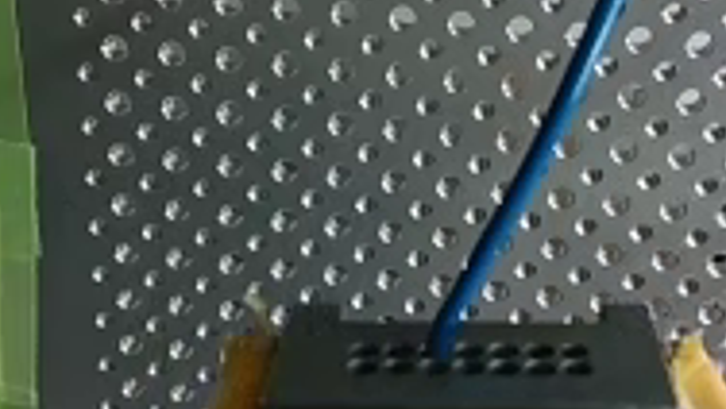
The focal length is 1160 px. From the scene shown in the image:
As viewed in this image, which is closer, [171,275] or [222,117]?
[222,117]

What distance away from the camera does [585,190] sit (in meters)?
0.41

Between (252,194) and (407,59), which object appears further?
(252,194)

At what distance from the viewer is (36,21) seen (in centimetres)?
41.4

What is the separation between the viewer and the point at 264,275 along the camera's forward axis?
1.450 ft

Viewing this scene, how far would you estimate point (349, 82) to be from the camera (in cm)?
40.5

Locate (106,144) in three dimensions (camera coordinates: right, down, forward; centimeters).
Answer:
(-9.2, -2.2, 43.0)

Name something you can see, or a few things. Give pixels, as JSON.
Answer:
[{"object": "blue cable", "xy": [577, 86]}, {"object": "dark connector", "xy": [469, 383]}]

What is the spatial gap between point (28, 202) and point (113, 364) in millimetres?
74

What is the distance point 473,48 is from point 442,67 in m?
0.01

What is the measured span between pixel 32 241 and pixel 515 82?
193 mm

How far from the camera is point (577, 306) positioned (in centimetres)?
42.8

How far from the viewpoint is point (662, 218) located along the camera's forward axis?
408 millimetres

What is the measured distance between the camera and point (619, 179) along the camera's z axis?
0.40 metres

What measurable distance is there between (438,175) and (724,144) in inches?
3.95

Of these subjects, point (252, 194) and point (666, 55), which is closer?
point (666, 55)

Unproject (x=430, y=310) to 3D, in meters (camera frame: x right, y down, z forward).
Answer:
(0.025, 0.040, 0.437)

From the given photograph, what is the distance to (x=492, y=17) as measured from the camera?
0.39m
